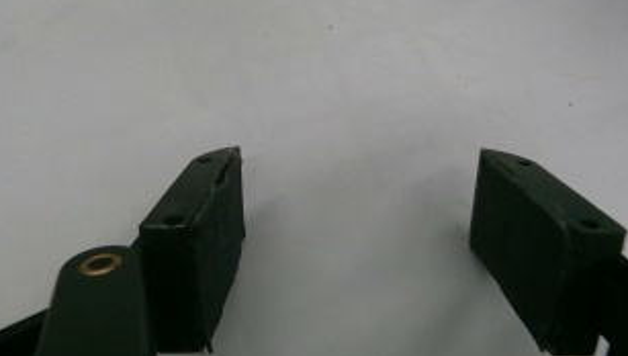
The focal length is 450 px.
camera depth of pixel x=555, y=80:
13.1cm
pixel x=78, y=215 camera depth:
10.5cm
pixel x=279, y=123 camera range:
12.5cm
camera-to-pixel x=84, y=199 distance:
11.5cm
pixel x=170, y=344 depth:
7.2cm
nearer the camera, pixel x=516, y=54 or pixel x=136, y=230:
Pixel x=136, y=230
